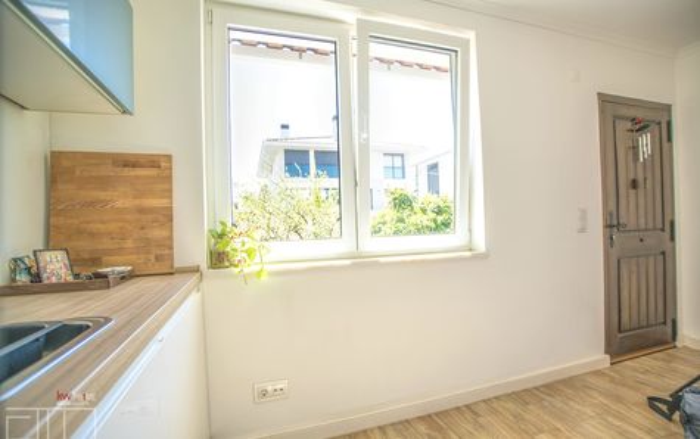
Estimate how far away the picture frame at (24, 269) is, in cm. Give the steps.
Edges: (9, 269), (37, 269)
Actual size ~ 9.9 cm
Size in pixels = 37 - 9 = 28 px
Focal length ~ 310 px
Depth = focal length * actual size / size in pixels = 310 * 9.9 / 28 = 109.6 cm
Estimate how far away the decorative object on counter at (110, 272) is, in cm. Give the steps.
Edges: (92, 273), (132, 269)
Actual size ~ 16.7 cm
Size in pixels = sqrt((132 - 92)**2 + (273 - 269)**2) = 40 px
Depth = focal length * actual size / size in pixels = 310 * 16.7 / 40 = 129.4 cm
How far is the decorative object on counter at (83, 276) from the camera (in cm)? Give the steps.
Edges: (73, 276), (93, 276)
Actual size ~ 8.3 cm
Size in pixels = 93 - 73 = 20 px
Depth = focal length * actual size / size in pixels = 310 * 8.3 / 20 = 128.7 cm
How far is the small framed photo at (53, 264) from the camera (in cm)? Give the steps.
Edges: (36, 266), (71, 266)
Actual size ~ 13.4 cm
Size in pixels = 71 - 36 = 35 px
Depth = focal length * actual size / size in pixels = 310 * 13.4 / 35 = 118.7 cm
